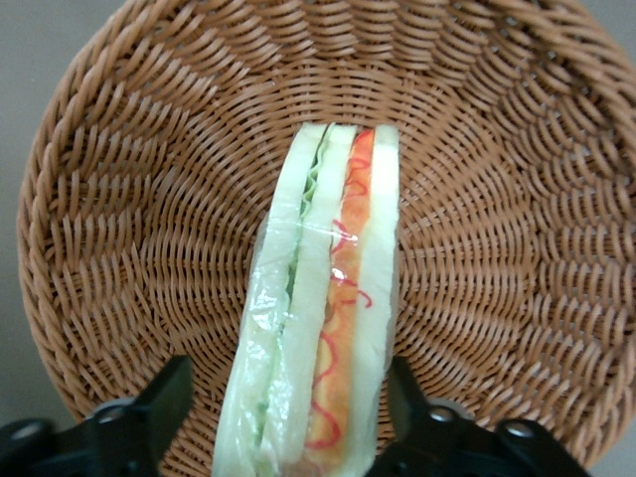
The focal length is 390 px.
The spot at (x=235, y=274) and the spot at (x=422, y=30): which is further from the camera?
the spot at (x=235, y=274)

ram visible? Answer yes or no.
no

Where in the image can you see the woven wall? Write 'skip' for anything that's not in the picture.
(x=90, y=249)

